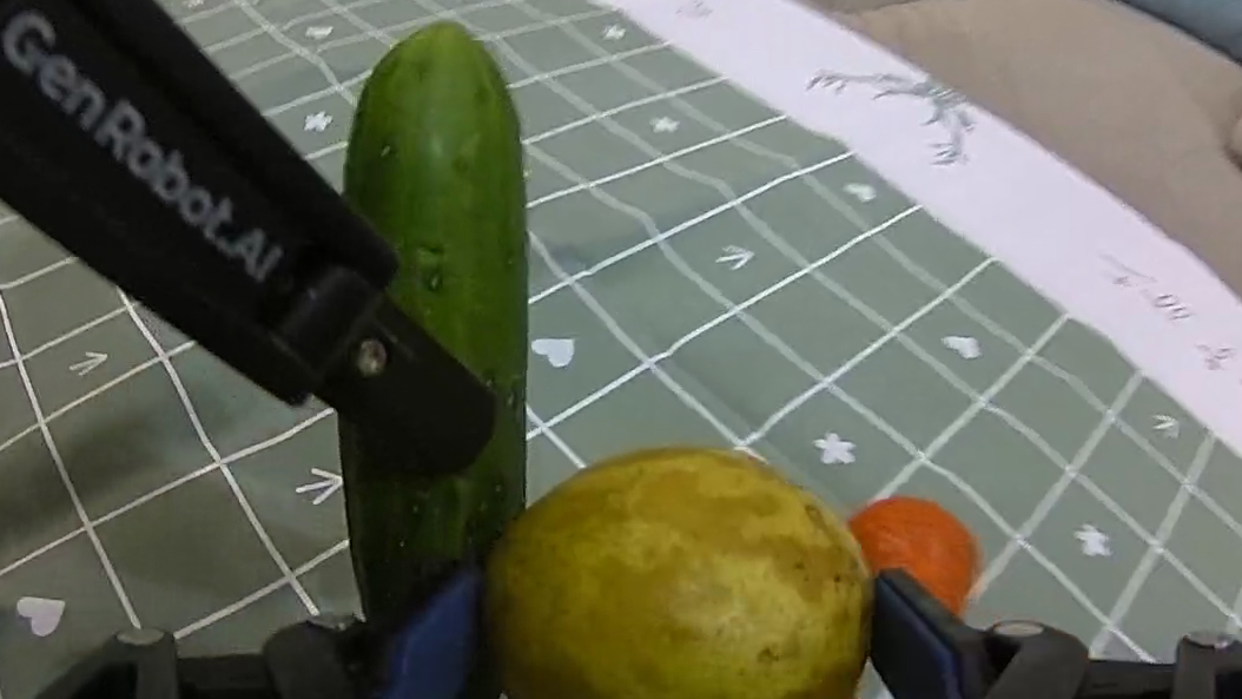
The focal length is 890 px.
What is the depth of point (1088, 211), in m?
0.489
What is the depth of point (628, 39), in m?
0.512
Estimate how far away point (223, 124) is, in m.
0.061
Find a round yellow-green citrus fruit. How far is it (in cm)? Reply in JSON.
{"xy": [681, 601], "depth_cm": 11.4}
